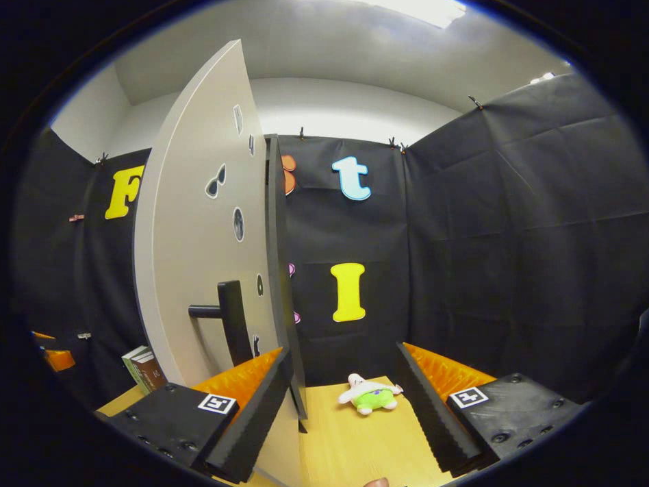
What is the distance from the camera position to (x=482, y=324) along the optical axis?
0.655 metres

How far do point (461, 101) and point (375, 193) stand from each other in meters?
1.700

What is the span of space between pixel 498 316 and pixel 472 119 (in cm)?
94.9

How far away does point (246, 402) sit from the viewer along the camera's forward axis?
0.239 feet

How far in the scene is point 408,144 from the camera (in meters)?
1.292

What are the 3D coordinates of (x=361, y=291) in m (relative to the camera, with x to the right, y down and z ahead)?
(0.182, 0.273, 1.065)

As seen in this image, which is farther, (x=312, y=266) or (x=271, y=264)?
(x=312, y=266)

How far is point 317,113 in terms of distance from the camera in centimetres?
113.0

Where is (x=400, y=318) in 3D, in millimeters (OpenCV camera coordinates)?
(416, 474, 1100)

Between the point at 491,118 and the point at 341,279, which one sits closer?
the point at 491,118

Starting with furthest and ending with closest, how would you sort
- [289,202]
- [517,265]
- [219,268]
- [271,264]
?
[289,202] > [517,265] > [271,264] > [219,268]

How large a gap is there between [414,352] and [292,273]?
0.872 meters

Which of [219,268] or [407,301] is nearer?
[219,268]

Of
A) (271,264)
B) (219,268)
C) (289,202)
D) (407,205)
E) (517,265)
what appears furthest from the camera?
(407,205)

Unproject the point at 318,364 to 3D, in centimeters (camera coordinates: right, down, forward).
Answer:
(-3.8, 69.9, 97.1)

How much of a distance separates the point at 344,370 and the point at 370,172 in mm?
1246

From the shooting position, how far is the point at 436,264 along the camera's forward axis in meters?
0.961

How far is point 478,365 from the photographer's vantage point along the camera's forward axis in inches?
24.14

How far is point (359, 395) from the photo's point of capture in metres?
0.573

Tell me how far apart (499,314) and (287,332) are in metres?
0.750

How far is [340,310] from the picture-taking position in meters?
1.029

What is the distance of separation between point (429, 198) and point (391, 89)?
1300 mm

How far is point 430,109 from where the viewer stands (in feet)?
4.751
